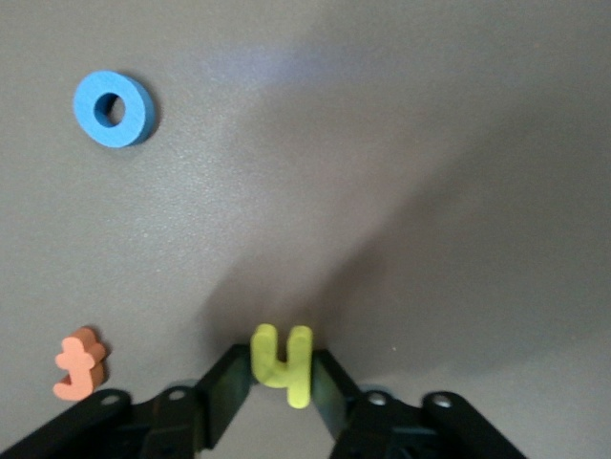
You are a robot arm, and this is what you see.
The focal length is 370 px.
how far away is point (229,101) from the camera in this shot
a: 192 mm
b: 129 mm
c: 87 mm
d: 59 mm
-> b
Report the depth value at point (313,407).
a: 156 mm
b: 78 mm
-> a
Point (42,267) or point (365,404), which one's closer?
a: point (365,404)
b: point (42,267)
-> a
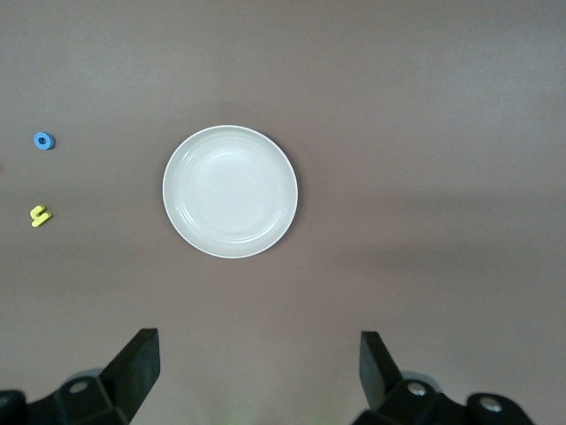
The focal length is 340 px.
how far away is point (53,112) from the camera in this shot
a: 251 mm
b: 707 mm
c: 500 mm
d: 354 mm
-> c
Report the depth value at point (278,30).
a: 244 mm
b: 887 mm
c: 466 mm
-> c
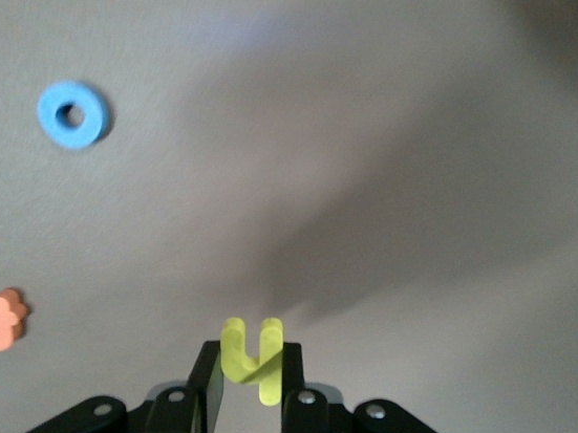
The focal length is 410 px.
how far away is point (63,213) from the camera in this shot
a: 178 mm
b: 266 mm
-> a
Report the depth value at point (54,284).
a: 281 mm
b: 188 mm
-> b
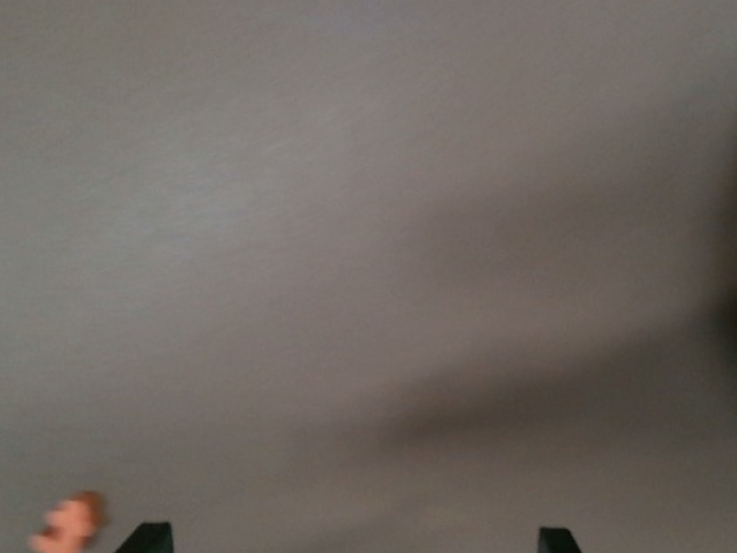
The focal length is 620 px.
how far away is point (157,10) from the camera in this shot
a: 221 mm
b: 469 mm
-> a
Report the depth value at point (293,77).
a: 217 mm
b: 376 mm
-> a
